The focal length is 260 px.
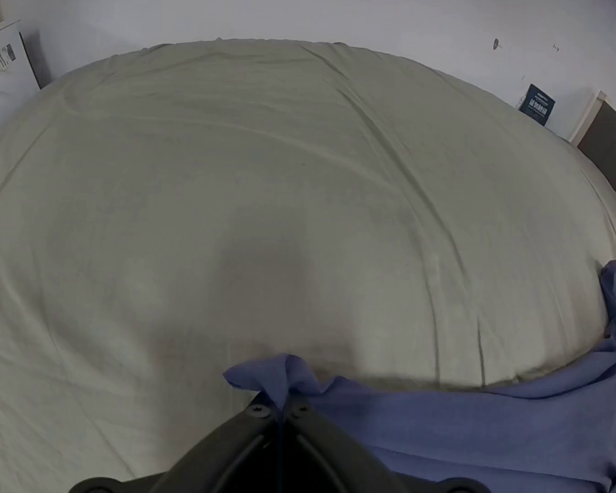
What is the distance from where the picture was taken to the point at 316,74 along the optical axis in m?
0.35

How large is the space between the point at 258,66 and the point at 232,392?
0.45 m

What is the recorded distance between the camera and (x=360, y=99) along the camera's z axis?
30.5 cm

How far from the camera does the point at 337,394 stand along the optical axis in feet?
0.36

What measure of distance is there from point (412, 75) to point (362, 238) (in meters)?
0.52

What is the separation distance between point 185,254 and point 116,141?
0.18 m

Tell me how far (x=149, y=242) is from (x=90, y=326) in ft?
0.21

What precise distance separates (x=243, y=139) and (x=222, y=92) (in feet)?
0.41

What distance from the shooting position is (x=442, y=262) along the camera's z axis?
165 mm

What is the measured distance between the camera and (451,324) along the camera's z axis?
14.0 cm

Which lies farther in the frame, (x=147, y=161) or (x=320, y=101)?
(x=320, y=101)

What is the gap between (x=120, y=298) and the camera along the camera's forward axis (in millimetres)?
122

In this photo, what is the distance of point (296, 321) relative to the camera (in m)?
0.13

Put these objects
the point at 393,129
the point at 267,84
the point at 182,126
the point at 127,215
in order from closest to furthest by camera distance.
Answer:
the point at 127,215
the point at 182,126
the point at 393,129
the point at 267,84

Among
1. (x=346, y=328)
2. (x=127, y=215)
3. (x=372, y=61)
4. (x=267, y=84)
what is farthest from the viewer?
(x=372, y=61)

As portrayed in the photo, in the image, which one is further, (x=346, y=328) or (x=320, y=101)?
(x=320, y=101)

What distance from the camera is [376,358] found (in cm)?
12.4

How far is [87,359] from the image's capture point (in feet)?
0.32

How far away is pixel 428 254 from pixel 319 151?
0.397 feet

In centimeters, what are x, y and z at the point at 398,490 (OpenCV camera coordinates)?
(2.4, 5.6, 4.1)

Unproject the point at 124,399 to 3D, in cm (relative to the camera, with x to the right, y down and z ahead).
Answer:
(-9.2, 7.6, 9.2)

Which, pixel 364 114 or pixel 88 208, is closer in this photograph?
pixel 88 208

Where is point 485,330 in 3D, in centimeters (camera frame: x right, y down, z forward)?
(11.9, 5.0, 14.0)
